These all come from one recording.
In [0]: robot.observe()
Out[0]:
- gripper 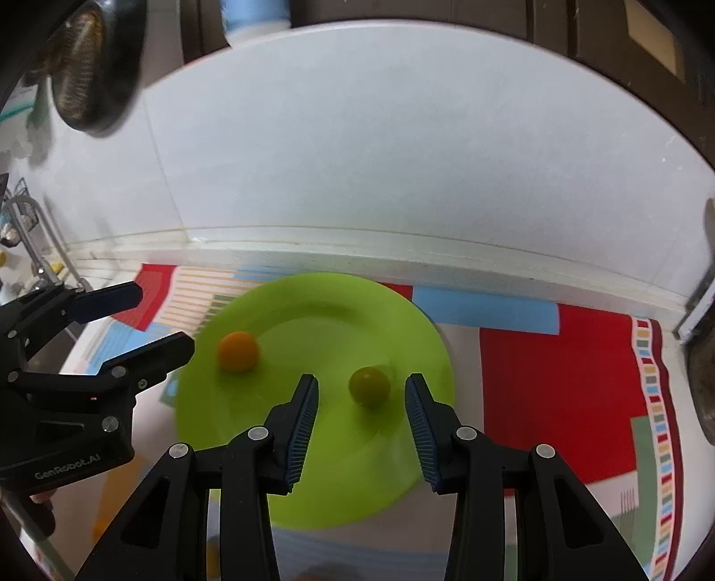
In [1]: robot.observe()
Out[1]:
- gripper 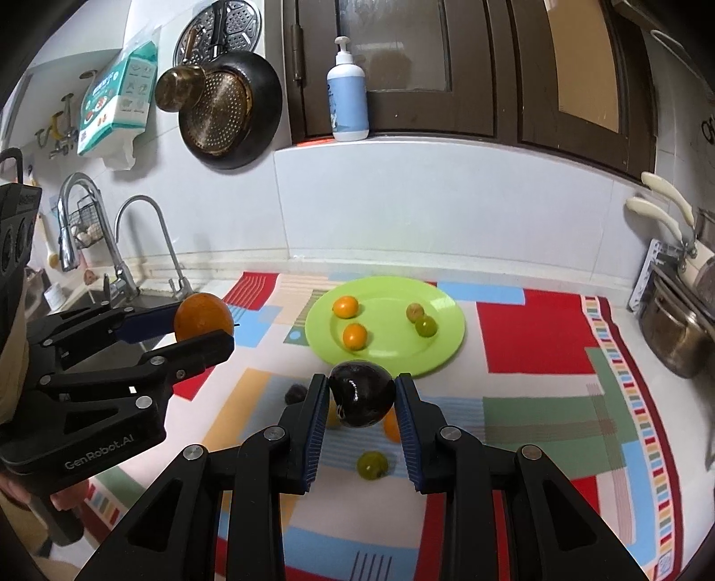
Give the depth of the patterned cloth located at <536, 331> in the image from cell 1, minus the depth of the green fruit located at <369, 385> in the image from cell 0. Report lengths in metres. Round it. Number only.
0.17
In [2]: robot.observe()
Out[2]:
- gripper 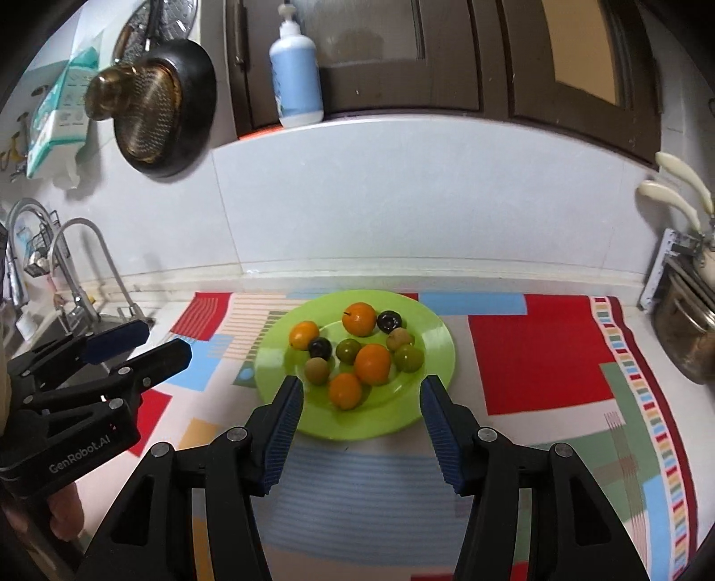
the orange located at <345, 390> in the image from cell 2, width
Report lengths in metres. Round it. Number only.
0.03
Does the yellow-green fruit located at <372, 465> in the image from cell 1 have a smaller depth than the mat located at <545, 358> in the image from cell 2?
Yes.
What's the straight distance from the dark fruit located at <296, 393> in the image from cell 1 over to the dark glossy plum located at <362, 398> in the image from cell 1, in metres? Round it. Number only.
0.19
